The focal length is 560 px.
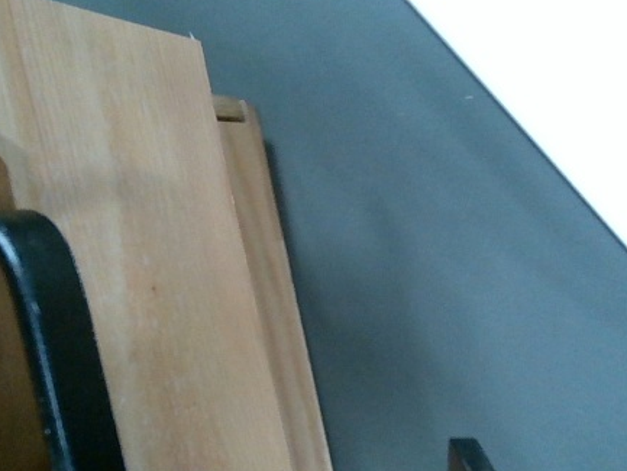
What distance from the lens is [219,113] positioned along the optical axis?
1.231 ft

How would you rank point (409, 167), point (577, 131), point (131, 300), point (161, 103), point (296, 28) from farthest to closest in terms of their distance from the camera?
point (296, 28), point (409, 167), point (577, 131), point (161, 103), point (131, 300)

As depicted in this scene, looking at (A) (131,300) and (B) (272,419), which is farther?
(B) (272,419)

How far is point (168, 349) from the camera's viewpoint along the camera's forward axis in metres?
0.18

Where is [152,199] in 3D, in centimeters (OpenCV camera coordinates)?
(-5.3, -1.2, 18.5)

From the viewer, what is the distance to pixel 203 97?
0.22 metres

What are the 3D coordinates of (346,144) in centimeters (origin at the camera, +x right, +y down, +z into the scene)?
(2.2, -6.0, 37.4)

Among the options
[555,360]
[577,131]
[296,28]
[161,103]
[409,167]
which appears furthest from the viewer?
[296,28]

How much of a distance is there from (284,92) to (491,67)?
142mm

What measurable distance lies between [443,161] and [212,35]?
0.20 metres

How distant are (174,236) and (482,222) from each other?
0.680ft

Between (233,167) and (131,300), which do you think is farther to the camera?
(233,167)

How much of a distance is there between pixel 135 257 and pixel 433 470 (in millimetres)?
285

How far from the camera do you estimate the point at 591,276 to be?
0.31 m

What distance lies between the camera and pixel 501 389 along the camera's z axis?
1.119ft

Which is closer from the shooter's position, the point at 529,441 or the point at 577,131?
the point at 577,131

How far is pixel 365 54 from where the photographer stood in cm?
35.8

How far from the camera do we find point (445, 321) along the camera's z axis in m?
0.35

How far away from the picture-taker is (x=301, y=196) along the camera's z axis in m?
0.40

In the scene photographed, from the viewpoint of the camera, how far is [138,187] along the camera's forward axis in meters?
0.18

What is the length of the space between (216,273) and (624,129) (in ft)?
0.74

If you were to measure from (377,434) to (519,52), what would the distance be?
0.866ft

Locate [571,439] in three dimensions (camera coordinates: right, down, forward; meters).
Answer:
(0.152, 0.121, 0.323)
